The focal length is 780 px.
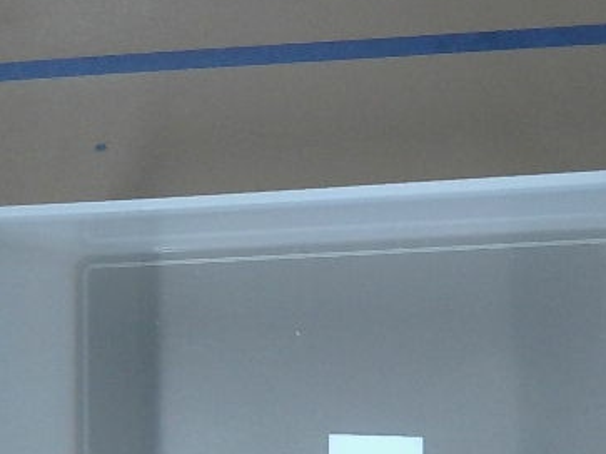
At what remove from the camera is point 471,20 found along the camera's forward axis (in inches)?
14.96

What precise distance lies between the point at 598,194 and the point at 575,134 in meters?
0.087

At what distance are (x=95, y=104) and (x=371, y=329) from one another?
0.184 m

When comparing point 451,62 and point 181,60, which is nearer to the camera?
point 451,62

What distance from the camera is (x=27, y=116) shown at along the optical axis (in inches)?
16.42

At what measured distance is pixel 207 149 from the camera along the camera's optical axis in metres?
0.398

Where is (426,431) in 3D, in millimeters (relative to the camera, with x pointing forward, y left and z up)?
(361, -58, -97)

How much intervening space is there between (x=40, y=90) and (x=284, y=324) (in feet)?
0.585

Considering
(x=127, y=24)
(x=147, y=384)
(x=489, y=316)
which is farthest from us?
(x=127, y=24)

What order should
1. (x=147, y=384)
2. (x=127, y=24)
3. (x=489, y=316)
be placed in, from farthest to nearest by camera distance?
1. (x=127, y=24)
2. (x=147, y=384)
3. (x=489, y=316)

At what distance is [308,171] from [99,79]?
121mm

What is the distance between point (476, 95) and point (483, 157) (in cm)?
3.1

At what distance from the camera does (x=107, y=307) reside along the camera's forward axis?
396mm

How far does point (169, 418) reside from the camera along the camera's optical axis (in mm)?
384

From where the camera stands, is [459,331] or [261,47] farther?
[261,47]

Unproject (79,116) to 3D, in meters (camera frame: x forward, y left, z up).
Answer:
(0.412, 0.115, 0.057)

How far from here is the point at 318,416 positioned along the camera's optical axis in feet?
1.217

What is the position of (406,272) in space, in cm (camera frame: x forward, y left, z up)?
(37.1, -5.0, -2.2)

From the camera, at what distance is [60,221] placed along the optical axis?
0.989ft

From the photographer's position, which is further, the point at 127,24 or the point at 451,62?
the point at 127,24

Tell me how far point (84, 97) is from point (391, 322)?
19.7 cm

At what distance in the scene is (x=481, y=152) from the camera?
372mm

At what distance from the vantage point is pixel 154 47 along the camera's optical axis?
0.409 meters
